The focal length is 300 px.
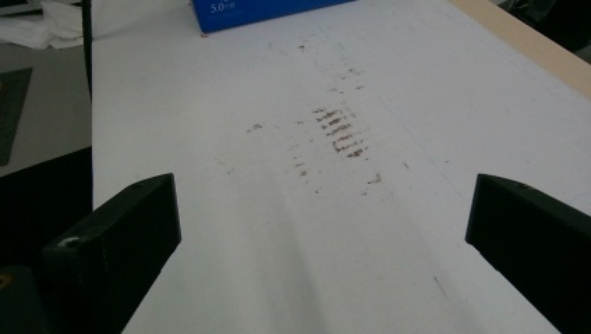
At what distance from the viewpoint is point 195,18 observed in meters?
0.433

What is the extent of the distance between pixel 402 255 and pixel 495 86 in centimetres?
23.5

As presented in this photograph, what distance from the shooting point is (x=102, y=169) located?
286 millimetres

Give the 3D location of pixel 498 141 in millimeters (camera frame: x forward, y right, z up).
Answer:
(292, 198, 26)

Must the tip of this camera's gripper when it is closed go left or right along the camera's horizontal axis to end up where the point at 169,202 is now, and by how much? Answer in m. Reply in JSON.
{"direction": "left", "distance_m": 0.046}

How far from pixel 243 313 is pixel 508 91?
35.0cm

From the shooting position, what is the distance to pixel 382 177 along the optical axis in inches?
10.72

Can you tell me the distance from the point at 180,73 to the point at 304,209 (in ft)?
0.770

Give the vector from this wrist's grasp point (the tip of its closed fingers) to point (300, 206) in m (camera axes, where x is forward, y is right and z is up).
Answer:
(0.146, -0.004, -0.025)

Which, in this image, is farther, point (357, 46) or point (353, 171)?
point (357, 46)

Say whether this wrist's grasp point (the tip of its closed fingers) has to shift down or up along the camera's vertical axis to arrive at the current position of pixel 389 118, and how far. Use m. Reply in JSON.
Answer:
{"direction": "up", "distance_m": 0.059}

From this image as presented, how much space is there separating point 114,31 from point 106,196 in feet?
0.909

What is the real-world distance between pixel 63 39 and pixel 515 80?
1875 mm

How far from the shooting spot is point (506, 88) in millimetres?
333

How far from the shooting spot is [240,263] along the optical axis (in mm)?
233

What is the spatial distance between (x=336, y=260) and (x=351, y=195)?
59 millimetres

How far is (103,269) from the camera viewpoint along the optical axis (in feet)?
0.203

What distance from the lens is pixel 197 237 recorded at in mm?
246

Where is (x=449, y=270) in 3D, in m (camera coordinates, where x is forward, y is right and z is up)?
(0.225, 0.116, -0.077)

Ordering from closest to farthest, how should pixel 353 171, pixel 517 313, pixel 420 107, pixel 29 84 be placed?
pixel 517 313, pixel 353 171, pixel 420 107, pixel 29 84

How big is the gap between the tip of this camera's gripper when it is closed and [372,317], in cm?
14.3

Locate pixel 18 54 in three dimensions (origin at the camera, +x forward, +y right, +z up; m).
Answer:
(1.459, -1.335, 0.548)

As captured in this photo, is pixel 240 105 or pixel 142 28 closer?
pixel 240 105

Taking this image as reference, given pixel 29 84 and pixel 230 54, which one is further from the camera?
pixel 29 84

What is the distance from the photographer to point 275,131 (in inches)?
12.09

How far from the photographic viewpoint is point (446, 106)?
0.320 meters

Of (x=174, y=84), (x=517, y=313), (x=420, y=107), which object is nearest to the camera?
(x=517, y=313)
